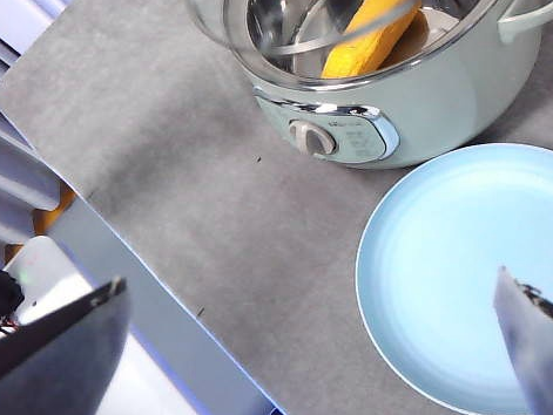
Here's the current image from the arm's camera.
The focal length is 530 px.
**Question:** Determine the additional camera distance of the point at column 56, row 252 over the point at column 102, row 321. A rough figure will do.
**Answer:** Roughly 483 mm

**Question:** How far away does the point at column 267, row 99 sit from the point where this was shot? A rough figure will do.
**Answer:** Roughly 405 mm

**Question:** Is the point at column 79, row 31 at less than 1300 mm from the camera? (Y/N)
**Answer:** Y

**Question:** Is the point at column 233, row 102 in excess of 400 mm from the lens? (Y/N)
**Answer:** Y

**Question:** how far away is the point at column 302, row 318 from the camera in this shot
A rough figure will do.
**Answer:** Roughly 441 mm

